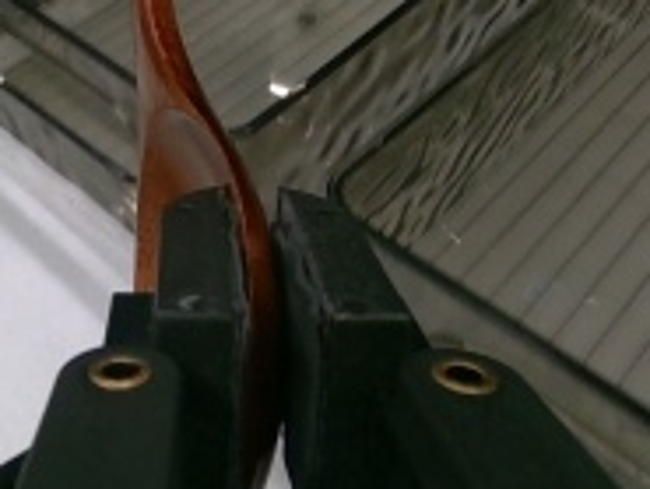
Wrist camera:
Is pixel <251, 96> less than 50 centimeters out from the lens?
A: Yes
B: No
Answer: A: Yes
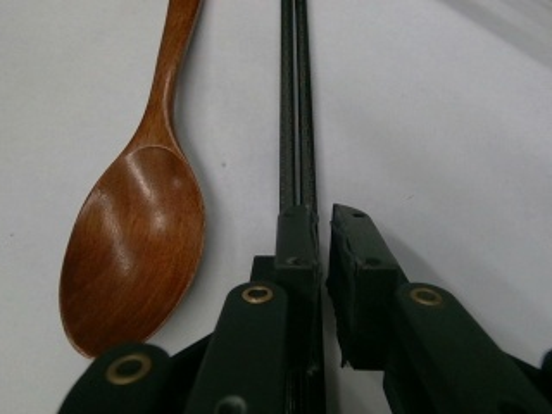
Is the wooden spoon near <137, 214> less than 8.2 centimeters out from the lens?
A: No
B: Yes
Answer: A: No
